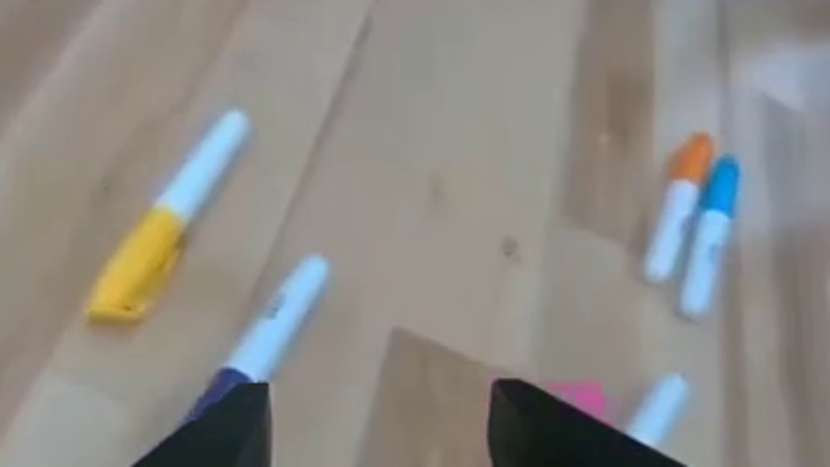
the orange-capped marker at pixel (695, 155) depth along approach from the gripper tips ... 221 mm
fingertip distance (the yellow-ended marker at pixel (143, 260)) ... 120 mm
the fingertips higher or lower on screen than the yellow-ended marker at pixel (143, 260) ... Lower
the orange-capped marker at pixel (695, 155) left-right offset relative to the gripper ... Right by 148 mm
